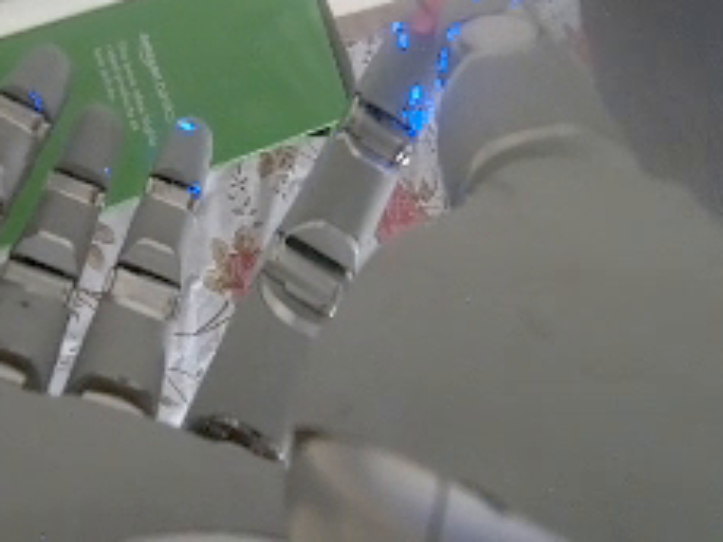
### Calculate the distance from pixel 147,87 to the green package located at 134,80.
0.5 centimetres.

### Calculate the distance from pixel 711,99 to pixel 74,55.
197.8 centimetres.

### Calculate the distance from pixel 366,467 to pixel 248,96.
20.5 centimetres.

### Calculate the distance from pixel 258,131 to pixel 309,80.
2.6 centimetres.

